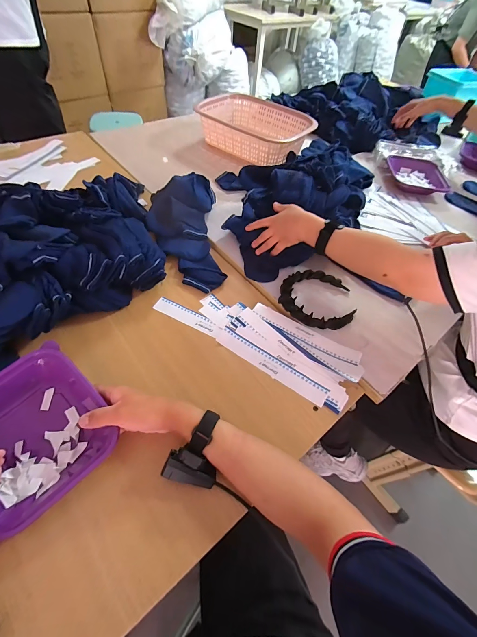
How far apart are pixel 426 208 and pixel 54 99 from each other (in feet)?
5.228

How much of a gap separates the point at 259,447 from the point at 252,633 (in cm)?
30.9

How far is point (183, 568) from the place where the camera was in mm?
354

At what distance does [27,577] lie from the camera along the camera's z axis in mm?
331

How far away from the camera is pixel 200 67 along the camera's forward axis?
206.1cm

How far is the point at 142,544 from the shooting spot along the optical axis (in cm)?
35.4

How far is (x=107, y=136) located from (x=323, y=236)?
897mm

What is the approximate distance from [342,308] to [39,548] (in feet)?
1.973

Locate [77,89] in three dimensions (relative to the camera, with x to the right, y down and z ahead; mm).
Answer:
(-1088, -1544, 1952)

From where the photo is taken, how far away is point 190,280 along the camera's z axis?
61.1 centimetres

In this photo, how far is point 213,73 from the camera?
87.39 inches

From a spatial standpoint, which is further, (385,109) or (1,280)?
(385,109)

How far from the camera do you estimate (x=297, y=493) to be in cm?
35.2

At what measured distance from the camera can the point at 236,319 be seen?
1.847 feet

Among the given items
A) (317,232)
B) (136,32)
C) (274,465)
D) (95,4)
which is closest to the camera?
(274,465)

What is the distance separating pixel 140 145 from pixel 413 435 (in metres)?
1.199

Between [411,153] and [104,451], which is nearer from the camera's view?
[104,451]

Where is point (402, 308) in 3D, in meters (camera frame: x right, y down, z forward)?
(0.337, -0.020, 0.595)

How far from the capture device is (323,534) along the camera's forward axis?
1.070ft

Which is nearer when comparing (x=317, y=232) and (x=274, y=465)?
(x=274, y=465)

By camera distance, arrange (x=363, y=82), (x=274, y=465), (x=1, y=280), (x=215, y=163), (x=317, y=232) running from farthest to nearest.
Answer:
(x=363, y=82)
(x=215, y=163)
(x=317, y=232)
(x=1, y=280)
(x=274, y=465)

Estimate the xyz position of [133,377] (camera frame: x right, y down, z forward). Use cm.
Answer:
(-16.8, 9.5, 46.3)

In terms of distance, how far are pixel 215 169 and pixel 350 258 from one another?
0.601 metres
